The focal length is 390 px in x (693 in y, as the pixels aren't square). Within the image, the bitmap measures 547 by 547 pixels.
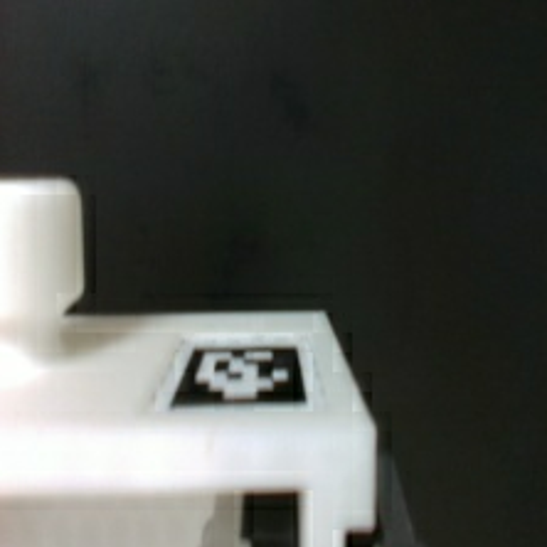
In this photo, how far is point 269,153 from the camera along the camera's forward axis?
5.17 inches

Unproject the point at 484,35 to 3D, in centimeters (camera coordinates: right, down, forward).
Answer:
(7.2, -4.6, 13.2)

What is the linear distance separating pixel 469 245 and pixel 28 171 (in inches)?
5.98

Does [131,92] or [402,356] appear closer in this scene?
[131,92]

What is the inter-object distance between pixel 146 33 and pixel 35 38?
0.110ft

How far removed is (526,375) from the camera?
15.3 cm

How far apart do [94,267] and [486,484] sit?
0.515 feet

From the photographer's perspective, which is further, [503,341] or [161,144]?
[503,341]

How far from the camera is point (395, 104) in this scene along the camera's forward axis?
133mm

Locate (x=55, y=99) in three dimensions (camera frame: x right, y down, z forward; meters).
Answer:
(-0.069, -0.031, 0.123)

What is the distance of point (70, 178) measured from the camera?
12.7 cm

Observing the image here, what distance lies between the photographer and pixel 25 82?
0.400 ft

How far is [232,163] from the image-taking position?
131 mm

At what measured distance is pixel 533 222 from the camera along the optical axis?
0.470ft

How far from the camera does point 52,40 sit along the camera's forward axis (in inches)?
4.76

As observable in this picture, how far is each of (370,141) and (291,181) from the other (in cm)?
2.8

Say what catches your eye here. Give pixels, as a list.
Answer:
- box (146,417)
